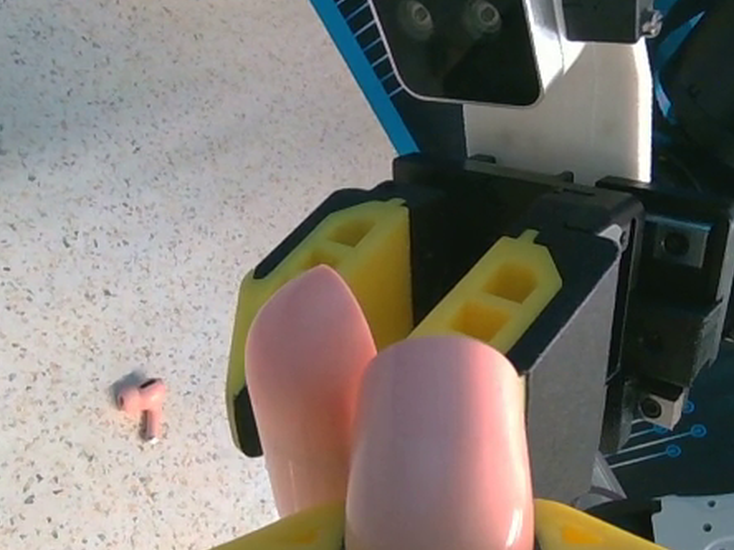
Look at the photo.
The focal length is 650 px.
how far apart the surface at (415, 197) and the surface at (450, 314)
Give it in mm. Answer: 48 millimetres
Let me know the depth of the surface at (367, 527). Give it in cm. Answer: 6.4 centimetres
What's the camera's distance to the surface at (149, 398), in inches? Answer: 13.1 inches
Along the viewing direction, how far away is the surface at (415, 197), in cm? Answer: 16.0 centimetres
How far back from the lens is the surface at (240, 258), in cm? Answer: 43.7 centimetres
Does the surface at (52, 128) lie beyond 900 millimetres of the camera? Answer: no
